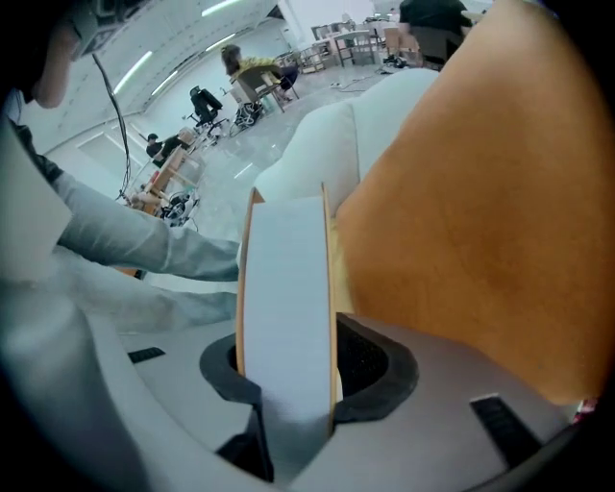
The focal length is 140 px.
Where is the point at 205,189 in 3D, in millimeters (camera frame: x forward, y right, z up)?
(1286, -1068, 527)

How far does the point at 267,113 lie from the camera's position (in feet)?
5.483

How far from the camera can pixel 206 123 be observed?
240.0 centimetres

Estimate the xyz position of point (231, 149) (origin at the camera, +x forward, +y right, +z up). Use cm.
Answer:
(153.4, -96.6, 114.8)

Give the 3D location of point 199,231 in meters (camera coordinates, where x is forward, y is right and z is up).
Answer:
(0.977, -0.842, 0.072)

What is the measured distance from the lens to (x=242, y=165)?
1.192 meters

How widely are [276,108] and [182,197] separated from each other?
1781 mm

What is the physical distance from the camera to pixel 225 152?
1.585 m

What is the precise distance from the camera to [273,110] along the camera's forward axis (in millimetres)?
1651

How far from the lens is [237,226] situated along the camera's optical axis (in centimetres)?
83.4

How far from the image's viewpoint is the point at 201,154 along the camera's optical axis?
2177mm

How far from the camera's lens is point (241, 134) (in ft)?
5.471

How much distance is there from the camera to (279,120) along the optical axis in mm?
1399
